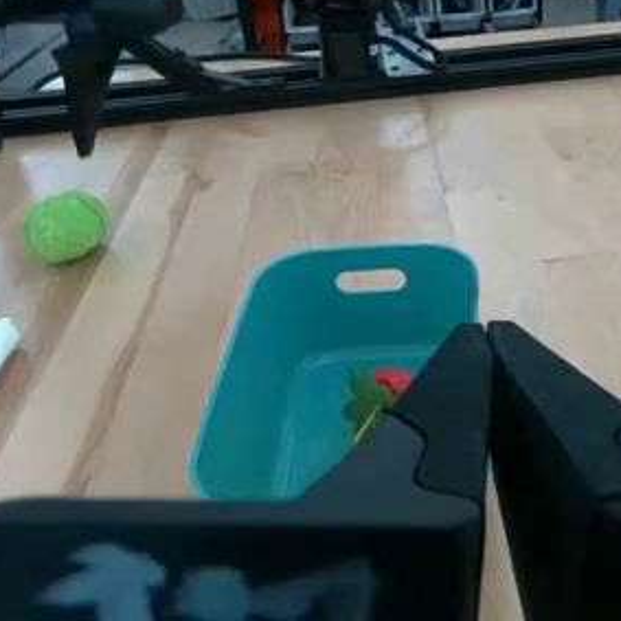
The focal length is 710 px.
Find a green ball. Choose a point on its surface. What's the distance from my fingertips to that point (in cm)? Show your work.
Where the fingertips would meet: at (481, 350), depth ≈ 10.9 cm
Green ball: at (66, 222), depth ≈ 45.9 cm
Ahead = object depth - fingertip depth = 45.9 - 10.9 = 35.0 cm
Right of the fingertips ≈ -23.4 cm
Down from the fingertips ≈ -2.3 cm
Straight-line distance = √(ahead² + right² + down²) = √(35.0² + (-23.4)² + (-2.3)²) = 42.2 cm
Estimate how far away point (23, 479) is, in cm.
31.6
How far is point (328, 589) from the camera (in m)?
0.04
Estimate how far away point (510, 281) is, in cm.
42.3
